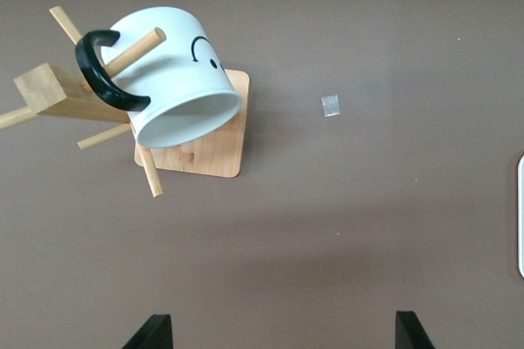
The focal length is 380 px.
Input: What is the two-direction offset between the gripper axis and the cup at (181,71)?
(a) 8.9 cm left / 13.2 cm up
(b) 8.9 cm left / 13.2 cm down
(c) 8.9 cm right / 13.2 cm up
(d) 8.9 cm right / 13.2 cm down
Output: a
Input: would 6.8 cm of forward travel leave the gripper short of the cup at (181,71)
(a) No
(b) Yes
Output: b
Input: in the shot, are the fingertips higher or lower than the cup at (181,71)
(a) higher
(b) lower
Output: b
